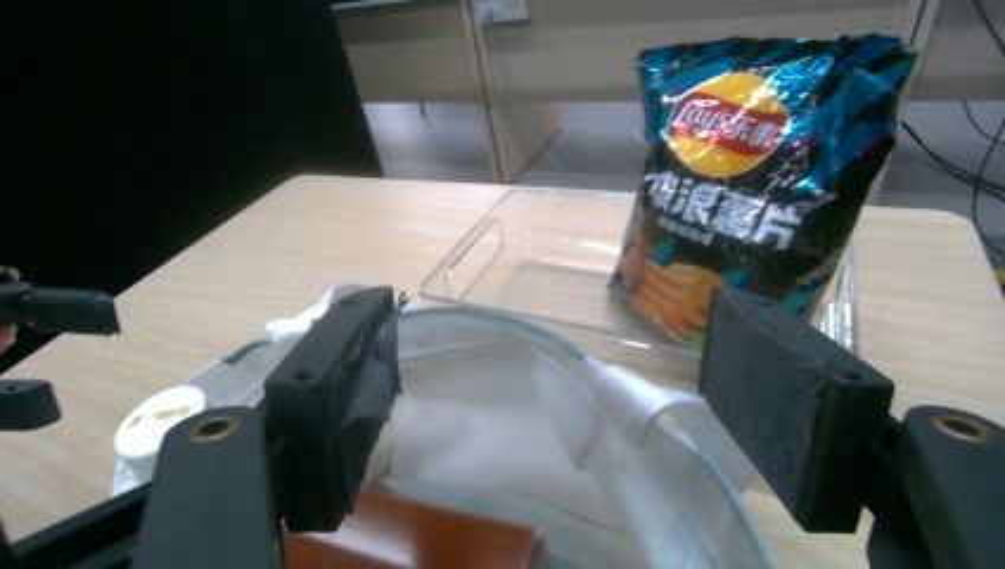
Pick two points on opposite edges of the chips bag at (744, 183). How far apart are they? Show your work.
True span: about 11.6 cm
Opposite edges: (642, 172), (863, 197)
Span in the image = sqrt((863 - 642)^2 + (197 - 172)^2) = 222 px
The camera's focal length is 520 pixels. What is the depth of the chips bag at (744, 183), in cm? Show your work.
Distance = focal length * true span / span in the image = 520 * 11.6 / 222 = 27.2 cm
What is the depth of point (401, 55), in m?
1.79
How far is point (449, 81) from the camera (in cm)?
178.4
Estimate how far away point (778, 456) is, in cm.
7.7
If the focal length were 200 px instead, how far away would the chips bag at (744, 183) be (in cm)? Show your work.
Distance = focal length * true span / span in the image = 200 * 11.6 / 222 = 10.5 cm
